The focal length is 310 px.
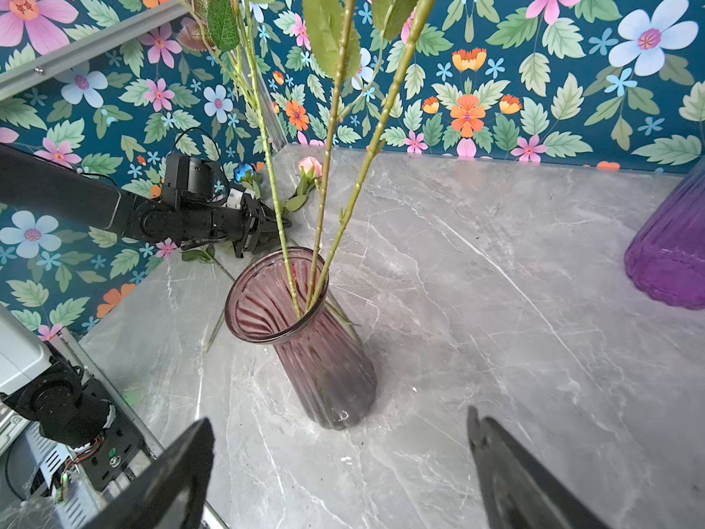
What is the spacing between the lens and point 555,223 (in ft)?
1.675

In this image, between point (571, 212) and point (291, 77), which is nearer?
point (571, 212)

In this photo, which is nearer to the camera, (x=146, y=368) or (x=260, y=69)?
(x=146, y=368)

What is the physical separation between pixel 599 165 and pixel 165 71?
0.937 meters

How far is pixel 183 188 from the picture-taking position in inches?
18.07

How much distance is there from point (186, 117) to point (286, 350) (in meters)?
0.747

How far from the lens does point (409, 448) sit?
36.0 centimetres

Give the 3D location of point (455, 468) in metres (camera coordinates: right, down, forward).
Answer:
(0.109, 0.204, 0.339)

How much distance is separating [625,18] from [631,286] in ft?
1.122

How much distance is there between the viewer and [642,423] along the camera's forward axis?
328 millimetres

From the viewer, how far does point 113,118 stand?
25.48 inches

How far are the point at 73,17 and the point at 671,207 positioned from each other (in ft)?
3.261

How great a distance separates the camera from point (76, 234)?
644 mm

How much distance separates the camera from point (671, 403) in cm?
33.2

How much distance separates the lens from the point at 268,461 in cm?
38.7

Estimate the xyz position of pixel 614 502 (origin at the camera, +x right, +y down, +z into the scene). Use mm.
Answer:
(237, 203, 296)

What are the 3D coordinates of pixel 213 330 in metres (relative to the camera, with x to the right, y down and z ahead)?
(-0.255, 0.112, 0.548)

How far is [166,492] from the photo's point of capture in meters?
0.077

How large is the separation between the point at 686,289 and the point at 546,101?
34.3 cm

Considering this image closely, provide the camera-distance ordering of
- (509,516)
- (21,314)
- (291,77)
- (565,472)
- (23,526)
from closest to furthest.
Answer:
(509,516), (565,472), (23,526), (21,314), (291,77)

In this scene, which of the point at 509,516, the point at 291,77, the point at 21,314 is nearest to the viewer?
the point at 509,516

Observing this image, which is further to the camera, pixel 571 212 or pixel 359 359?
pixel 571 212

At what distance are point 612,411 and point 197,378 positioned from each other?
0.549 meters
